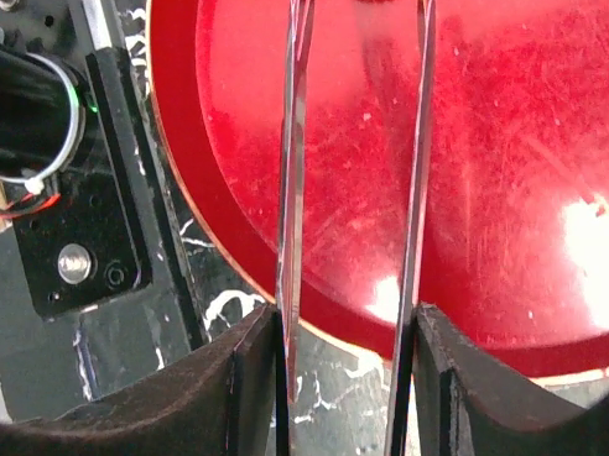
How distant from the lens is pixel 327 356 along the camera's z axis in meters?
0.245

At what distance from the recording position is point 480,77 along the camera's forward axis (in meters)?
0.222

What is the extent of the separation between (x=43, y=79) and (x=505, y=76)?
211mm

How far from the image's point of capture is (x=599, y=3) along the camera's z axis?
0.206m

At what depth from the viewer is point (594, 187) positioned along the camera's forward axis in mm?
203

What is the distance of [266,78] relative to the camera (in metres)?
0.259

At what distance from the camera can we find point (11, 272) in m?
0.311

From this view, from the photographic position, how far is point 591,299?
20.1cm

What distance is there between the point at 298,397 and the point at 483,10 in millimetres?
190

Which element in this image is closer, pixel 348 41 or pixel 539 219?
pixel 539 219

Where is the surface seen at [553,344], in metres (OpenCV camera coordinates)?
(0.101, 0.047, 0.204)

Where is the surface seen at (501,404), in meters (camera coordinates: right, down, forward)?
(0.028, 0.025, 0.071)

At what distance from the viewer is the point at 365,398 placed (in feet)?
0.778

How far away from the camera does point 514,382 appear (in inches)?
3.28

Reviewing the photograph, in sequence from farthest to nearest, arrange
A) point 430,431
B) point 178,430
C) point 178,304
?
1. point 178,304
2. point 430,431
3. point 178,430

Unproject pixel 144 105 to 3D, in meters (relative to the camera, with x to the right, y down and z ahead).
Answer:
(-0.081, -0.062, 0.289)

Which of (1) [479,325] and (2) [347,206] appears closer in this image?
(1) [479,325]

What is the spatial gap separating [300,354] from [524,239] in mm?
113

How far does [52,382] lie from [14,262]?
6.8 cm

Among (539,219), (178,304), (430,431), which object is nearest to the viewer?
(430,431)

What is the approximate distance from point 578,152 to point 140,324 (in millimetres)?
224

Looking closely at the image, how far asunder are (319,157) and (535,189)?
9.5 centimetres

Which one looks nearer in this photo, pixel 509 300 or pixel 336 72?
pixel 509 300
